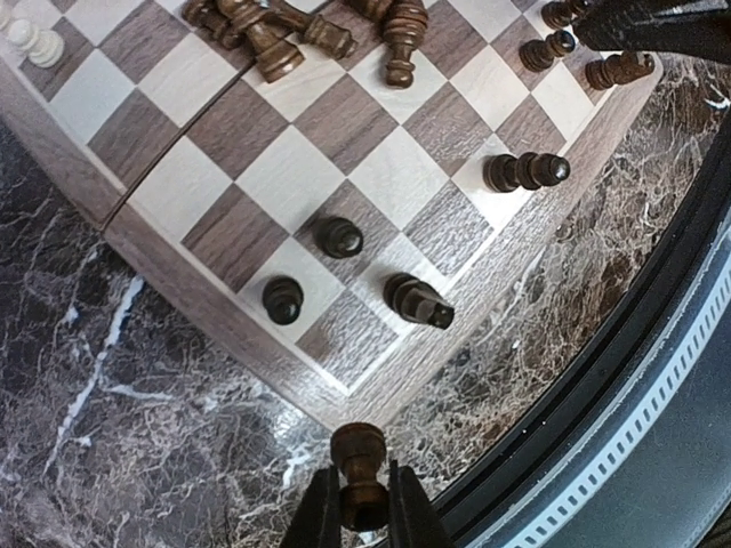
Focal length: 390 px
Okay, the spot at pixel (x=307, y=430) versus the spot at pixel (x=314, y=293): which one's closer to the camera? Answer in a sentence.
Answer: Of the spot at pixel (x=314, y=293) and the spot at pixel (x=307, y=430), the one nearer the lens is the spot at pixel (x=314, y=293).
What's the z-distance of the spot at pixel (x=513, y=147) from the camera? Answer in a sentence.
Answer: The estimated depth of the spot at pixel (x=513, y=147) from the camera is 15.8 cm.
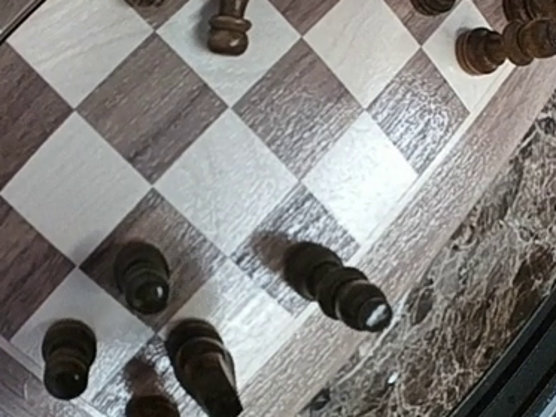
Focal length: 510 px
Okay, the spot at pixel (x=194, y=304) versus the spot at pixel (x=459, y=242): which one's closer to the camera? Answer in a sentence.
Answer: Of the spot at pixel (x=459, y=242) and the spot at pixel (x=194, y=304), the one nearer the lens is the spot at pixel (x=194, y=304).
What's the z-distance of the spot at pixel (x=160, y=48) from the camera? Answer in a sentence.
Answer: The estimated depth of the spot at pixel (x=160, y=48) from the camera is 13.2 cm.
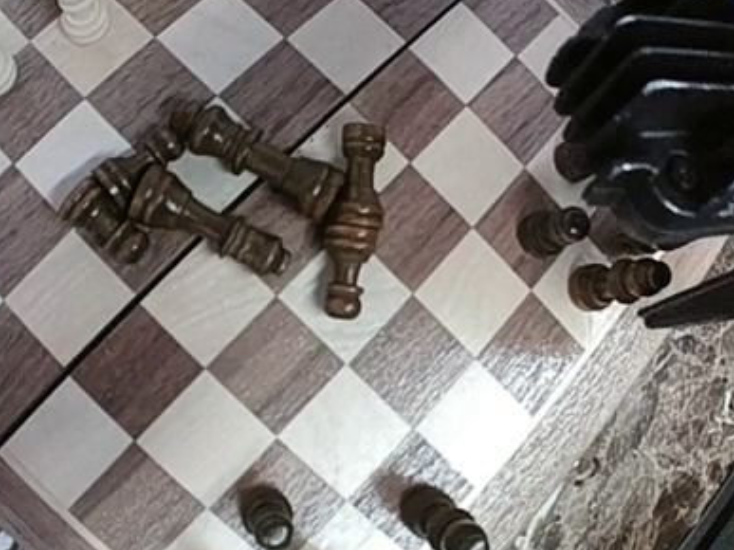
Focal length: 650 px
What's the z-distance of the spot at pixel (x=12, y=410) from the camera? Answer in a sentence.
Answer: The estimated depth of the spot at pixel (x=12, y=410) from the camera is 17.1 cm.
